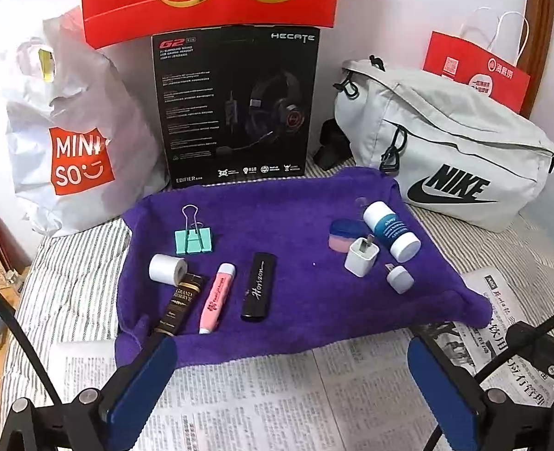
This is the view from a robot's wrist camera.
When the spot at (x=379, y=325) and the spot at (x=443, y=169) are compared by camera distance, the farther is the spot at (x=443, y=169).
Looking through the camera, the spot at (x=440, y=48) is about 14.5 in away.
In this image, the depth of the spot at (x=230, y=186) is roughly 14.0 in.
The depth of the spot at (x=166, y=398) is 7.6 in.
